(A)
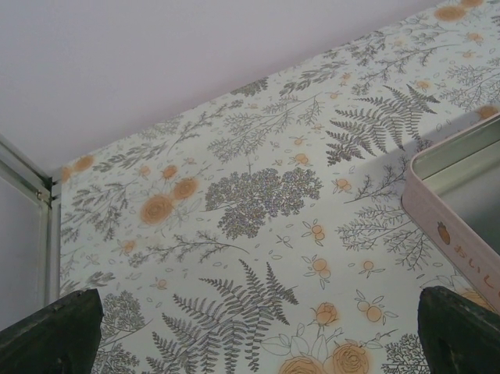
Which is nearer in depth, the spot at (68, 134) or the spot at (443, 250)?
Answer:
spot at (443, 250)
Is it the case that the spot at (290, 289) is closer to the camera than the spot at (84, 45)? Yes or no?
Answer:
Yes
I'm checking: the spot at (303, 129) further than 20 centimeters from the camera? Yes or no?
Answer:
Yes
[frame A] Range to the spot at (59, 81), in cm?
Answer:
41.5
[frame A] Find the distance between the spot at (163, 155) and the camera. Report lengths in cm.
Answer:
44.4
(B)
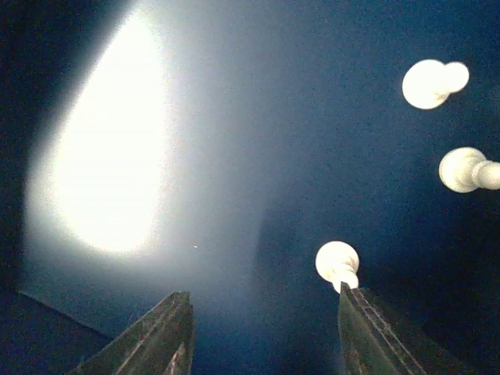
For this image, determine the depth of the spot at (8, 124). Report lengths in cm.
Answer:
12.8
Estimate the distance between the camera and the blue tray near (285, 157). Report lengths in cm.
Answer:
12.3
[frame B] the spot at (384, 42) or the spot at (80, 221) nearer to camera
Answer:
spot at (384, 42)
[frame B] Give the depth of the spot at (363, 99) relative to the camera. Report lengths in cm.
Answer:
11.8
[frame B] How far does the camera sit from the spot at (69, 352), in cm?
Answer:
12.5
